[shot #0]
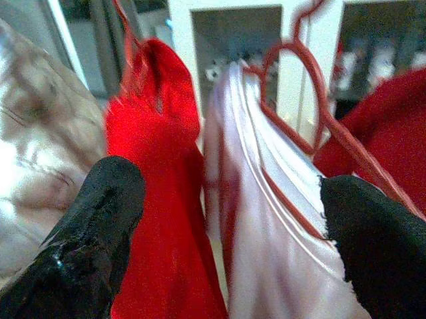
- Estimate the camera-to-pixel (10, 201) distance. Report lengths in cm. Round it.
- 23cm
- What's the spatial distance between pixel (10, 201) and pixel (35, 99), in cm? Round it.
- 14cm
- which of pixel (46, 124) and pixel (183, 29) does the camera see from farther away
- pixel (183, 29)
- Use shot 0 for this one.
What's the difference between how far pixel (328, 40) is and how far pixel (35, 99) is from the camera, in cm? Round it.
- 32cm
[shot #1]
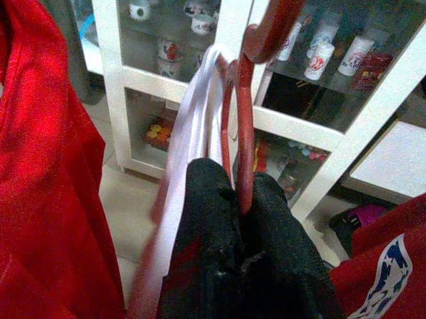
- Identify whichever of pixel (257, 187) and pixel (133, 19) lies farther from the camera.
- pixel (133, 19)
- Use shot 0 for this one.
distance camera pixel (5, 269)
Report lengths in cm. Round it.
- 26cm
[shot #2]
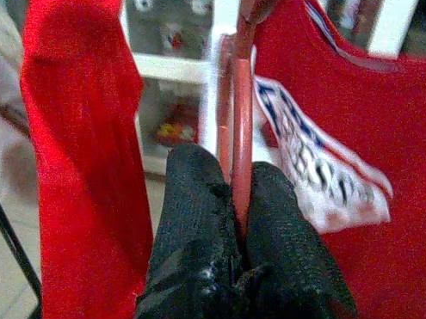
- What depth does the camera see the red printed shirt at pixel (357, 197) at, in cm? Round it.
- 29cm
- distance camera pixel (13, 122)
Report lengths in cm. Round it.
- 41cm
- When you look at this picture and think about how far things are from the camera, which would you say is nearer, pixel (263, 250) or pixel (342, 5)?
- pixel (263, 250)
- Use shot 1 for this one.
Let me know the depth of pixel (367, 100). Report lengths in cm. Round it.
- 64cm
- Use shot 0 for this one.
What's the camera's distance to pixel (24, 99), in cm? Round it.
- 29cm
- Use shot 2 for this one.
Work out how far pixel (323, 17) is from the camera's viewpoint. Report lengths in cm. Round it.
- 29cm
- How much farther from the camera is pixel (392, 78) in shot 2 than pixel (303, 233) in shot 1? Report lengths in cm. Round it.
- 18cm
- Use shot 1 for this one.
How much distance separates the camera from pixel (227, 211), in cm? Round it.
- 7cm
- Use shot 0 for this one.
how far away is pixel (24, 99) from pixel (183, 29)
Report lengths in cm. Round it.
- 58cm
